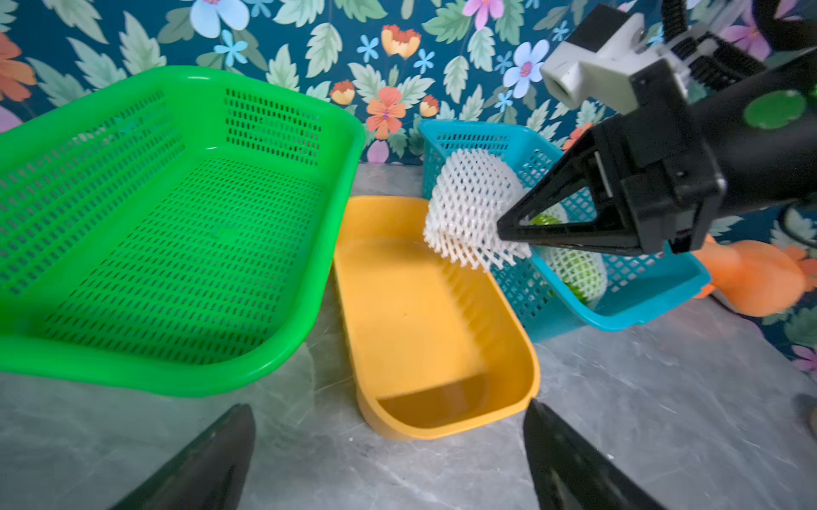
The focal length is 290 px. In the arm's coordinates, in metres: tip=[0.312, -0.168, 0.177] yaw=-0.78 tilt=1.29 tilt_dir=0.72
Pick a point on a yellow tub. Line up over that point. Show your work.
Yellow tub: pixel (441, 349)
Where the gripper would land: (338, 504)
Gap right in the picture ≈ 0.091 m
Gap up in the picture ≈ 0.124 m
Picture right, in the arm's axes = (cos(yaw), sin(yaw)) = (cos(-0.78), sin(-0.78)) = (0.711, -0.703)
Picture up, in the arm's axes = (-sin(yaw), cos(yaw)) = (0.703, 0.711)
Move = gap right × picture right + gap up × picture up = 0.091 × (0.711, -0.703) + 0.124 × (0.703, 0.711) = (0.152, 0.024) m
Goal = tip + move = (0.312, -0.168) + (0.152, 0.024) = (0.464, -0.144) m
Length of the move = √(0.152² + 0.024²) = 0.154 m
Lined up before the move (within 0.02 m)? 0.154 ≥ 0.02, so no
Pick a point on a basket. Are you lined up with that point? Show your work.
Basket: pixel (174, 188)
Where the gripper would land: (338, 504)
Gap right in the picture ≈ -0.247 m
Gap up in the picture ≈ 0.283 m
Picture right, in the arm's axes = (cos(yaw), sin(yaw)) = (cos(-0.78), sin(-0.78)) = (0.711, -0.703)
Picture up, in the arm's axes = (-sin(yaw), cos(yaw)) = (0.703, 0.711)
Move = gap right × picture right + gap up × picture up = -0.247 × (0.711, -0.703) + 0.283 × (0.703, 0.711) = (0.023, 0.375) m
Goal = tip + move = (0.312, -0.168) + (0.023, 0.375) = (0.335, 0.207) m
Length of the move = √(0.023² + 0.375²) = 0.376 m
Lined up (within 0.02 m)? 0.376 ≥ 0.02, so no
